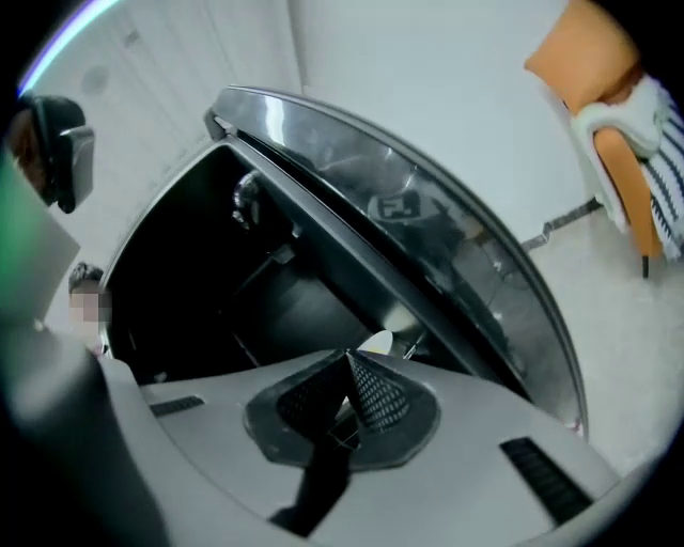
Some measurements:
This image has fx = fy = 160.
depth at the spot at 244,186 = 6.0 in
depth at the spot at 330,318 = 15.3 in
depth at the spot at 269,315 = 15.6 in
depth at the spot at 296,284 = 16.2 in
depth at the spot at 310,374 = 2.8 in
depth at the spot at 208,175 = 5.9 in
